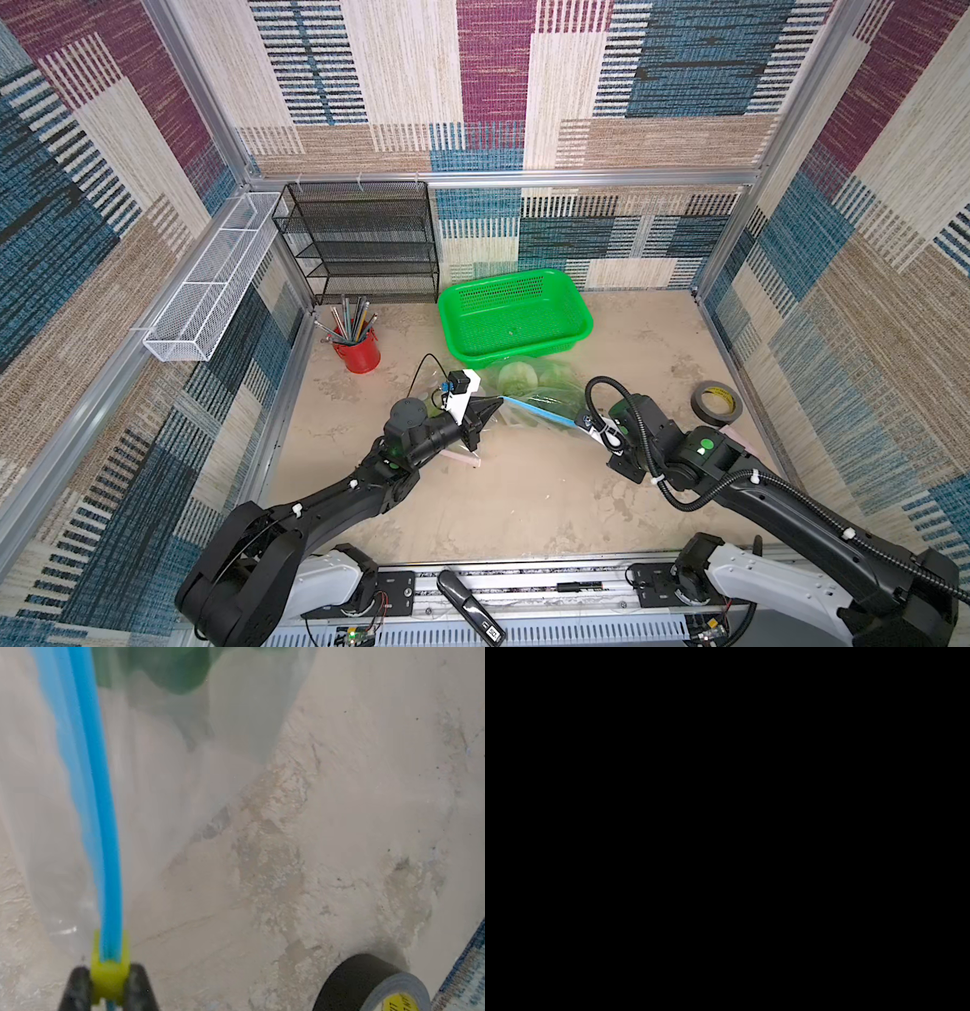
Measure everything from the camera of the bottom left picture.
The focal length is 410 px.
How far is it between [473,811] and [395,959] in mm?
169

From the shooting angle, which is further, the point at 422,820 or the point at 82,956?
the point at 422,820

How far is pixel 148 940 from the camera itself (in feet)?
0.870

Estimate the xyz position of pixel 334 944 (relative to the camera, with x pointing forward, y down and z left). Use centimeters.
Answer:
(39.2, 8.5, -6.6)

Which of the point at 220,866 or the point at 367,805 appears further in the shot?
the point at 367,805

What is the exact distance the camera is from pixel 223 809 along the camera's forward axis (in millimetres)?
290

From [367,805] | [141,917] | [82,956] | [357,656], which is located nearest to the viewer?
[82,956]

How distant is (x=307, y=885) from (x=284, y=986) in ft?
0.242

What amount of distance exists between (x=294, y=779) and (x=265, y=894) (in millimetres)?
81

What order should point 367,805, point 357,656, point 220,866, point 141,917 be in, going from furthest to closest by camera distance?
1. point 367,805
2. point 357,656
3. point 220,866
4. point 141,917

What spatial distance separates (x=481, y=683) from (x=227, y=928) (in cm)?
35.9

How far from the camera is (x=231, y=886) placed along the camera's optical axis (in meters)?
0.305

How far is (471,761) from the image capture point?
49.9cm

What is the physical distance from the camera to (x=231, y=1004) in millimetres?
322

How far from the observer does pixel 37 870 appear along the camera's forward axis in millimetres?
207

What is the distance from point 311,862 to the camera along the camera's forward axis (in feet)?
1.176

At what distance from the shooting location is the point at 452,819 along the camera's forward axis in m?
0.490

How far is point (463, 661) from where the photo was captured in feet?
1.511

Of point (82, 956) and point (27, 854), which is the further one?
point (82, 956)

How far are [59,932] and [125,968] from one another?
0.149 m

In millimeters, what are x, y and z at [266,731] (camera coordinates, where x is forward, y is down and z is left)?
(305, -65, -15)

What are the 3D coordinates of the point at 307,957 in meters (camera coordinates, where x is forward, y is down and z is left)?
(0.372, 0.091, -0.043)
